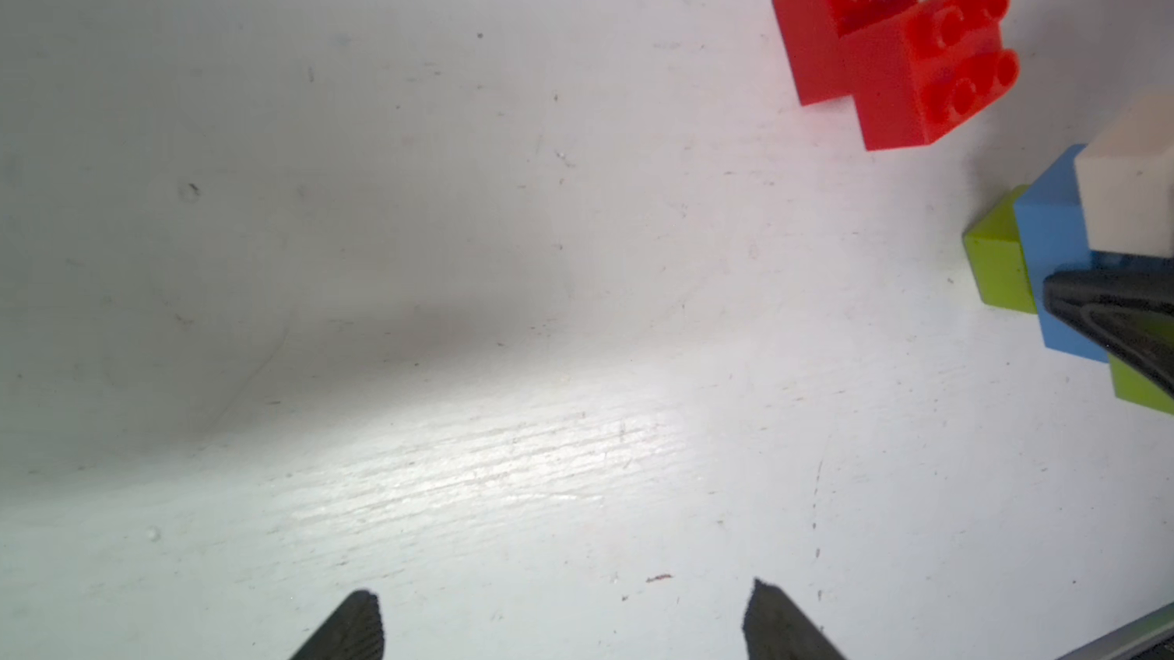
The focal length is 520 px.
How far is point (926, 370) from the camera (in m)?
0.20
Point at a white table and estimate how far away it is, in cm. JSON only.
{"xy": [395, 265], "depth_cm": 13.1}
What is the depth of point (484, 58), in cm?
12.9
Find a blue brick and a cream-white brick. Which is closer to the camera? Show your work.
Blue brick: pixel (1057, 247), depth ≈ 16.8 cm
Cream-white brick: pixel (1162, 167), depth ≈ 13.7 cm
Comparison: 13.7 < 16.8
Answer: cream-white brick
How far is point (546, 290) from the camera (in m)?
0.14
